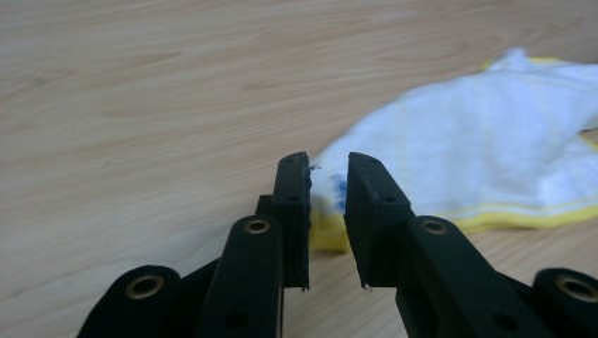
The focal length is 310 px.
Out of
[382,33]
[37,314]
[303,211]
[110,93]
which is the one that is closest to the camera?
[303,211]

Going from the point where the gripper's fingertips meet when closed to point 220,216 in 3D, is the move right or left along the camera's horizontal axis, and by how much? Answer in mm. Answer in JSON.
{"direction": "left", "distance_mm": 51}

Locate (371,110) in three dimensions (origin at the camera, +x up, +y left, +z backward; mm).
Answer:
(42, -52, -219)

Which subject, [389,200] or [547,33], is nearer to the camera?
[389,200]

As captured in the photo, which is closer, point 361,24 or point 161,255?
point 161,255

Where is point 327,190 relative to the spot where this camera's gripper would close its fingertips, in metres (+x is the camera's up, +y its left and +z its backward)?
(-0.003, -0.004, -0.030)

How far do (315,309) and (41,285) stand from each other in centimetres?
12.3

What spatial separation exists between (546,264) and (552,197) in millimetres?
39

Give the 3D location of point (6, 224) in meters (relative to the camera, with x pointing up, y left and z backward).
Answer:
(-0.027, 0.143, -0.148)

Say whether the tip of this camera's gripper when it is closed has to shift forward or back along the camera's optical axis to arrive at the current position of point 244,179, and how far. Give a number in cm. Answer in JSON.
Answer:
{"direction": "forward", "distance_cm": 6.3}

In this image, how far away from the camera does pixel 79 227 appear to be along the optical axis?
0.495 ft

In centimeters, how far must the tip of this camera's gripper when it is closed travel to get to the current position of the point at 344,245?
5.1

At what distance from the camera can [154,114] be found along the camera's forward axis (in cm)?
19.7

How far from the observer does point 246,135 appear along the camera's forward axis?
19.5 centimetres

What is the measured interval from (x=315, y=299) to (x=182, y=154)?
11.1cm

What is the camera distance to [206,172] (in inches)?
6.95

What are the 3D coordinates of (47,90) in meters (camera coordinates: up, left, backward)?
(0.052, 0.166, -0.200)

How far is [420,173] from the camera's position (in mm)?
178

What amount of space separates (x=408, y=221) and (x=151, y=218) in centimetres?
13.3

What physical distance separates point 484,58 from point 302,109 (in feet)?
0.609

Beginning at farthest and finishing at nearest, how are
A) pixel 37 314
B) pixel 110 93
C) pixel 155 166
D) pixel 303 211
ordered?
1. pixel 110 93
2. pixel 155 166
3. pixel 37 314
4. pixel 303 211

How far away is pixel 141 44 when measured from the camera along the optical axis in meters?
0.237

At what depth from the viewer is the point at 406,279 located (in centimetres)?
7.2

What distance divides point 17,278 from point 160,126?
0.335 ft

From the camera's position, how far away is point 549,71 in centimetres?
20.3

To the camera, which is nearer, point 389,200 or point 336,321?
point 389,200

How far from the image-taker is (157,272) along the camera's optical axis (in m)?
0.061
